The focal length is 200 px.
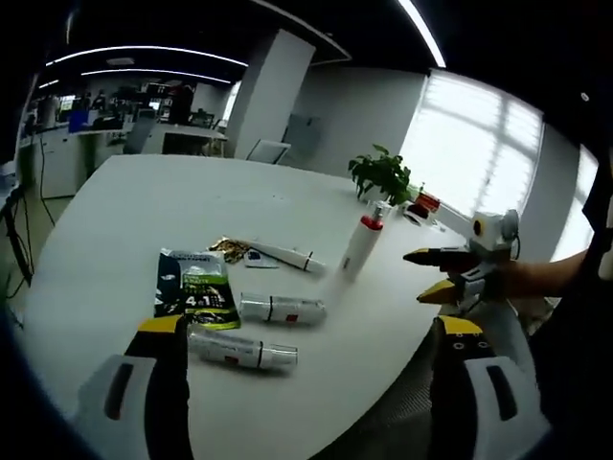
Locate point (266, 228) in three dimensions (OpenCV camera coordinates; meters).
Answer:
(-0.109, -0.002, 0.489)

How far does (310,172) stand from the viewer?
55.80 inches

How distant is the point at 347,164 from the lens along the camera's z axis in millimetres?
2948

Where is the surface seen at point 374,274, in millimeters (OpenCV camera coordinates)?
(152, 108, 460)

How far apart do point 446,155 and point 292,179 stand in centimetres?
214.1

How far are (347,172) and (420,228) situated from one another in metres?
2.058

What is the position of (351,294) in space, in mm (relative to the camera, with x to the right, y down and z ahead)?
(77, 124, 367)

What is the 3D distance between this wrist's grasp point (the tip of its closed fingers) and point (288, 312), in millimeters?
145

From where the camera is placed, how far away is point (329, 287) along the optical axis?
36.6 centimetres

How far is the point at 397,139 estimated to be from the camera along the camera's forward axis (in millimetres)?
2392

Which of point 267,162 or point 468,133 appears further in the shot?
point 468,133

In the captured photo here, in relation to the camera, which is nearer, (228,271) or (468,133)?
(228,271)

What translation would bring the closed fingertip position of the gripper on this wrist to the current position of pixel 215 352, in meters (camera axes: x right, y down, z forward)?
(-0.098, 0.078, 0.042)

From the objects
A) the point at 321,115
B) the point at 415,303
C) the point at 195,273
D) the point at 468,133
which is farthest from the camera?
the point at 321,115

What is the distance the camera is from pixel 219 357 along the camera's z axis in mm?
168

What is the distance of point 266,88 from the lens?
2350mm

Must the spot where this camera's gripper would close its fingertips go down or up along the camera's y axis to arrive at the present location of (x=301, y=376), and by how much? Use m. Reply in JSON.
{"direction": "down", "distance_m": 0.123}

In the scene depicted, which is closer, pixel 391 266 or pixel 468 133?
pixel 391 266

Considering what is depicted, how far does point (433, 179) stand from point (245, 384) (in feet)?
8.870

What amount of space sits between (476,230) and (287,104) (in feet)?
10.586

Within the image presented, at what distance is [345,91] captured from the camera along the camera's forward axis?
2.820 meters

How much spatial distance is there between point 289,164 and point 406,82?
2568 mm

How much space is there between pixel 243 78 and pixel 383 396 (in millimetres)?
3659

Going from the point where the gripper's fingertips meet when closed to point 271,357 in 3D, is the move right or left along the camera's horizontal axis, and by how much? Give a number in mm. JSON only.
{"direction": "left", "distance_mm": 40}

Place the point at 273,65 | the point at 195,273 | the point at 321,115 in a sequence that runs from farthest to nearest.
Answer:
1. the point at 321,115
2. the point at 273,65
3. the point at 195,273

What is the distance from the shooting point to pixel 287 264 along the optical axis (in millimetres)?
388

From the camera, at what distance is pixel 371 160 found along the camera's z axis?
104.3 centimetres
